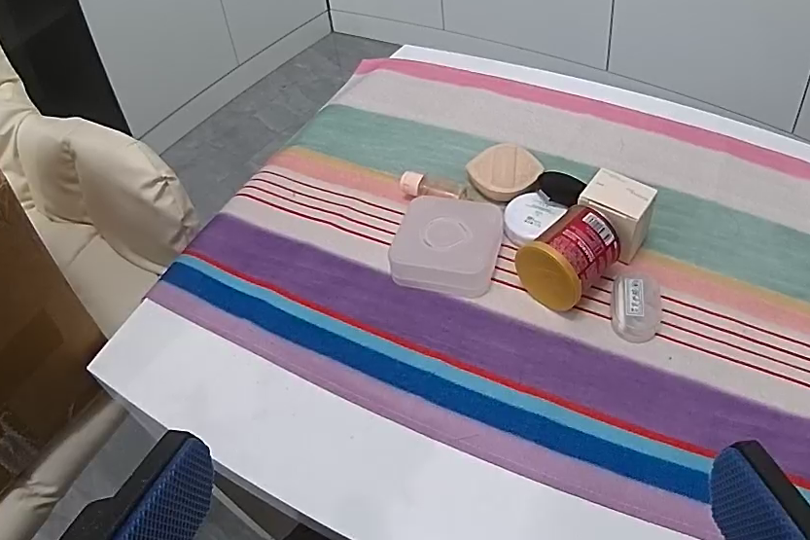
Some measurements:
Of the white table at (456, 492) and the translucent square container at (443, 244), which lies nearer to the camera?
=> The nearer one is the white table.
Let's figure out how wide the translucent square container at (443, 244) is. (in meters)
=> About 0.084 meters, judging by the image.
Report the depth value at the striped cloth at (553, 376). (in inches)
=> It's roughly 16.3 inches from the lens.
